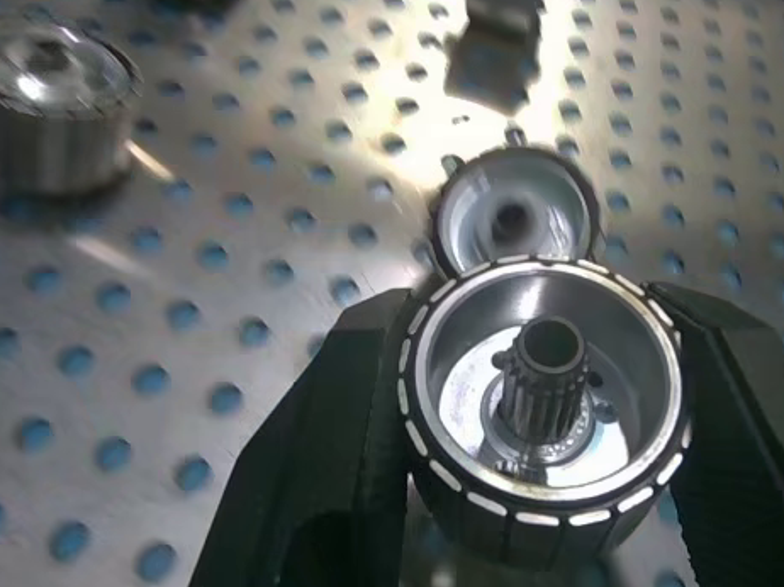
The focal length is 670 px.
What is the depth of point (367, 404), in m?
0.08
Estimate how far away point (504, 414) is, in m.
0.09
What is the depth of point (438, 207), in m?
0.15
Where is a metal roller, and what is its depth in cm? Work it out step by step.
Position in the image: (540, 408)
Edges: (522, 260), (567, 562)
Size in pixels = √((567 − 522)² + (562 − 260)²) = 305 px
Physical size ≈ 4.1 cm
Distance = focal length × physical size ÷ size in pixels = 670 × 4.1 ÷ 305 = 9.0 cm
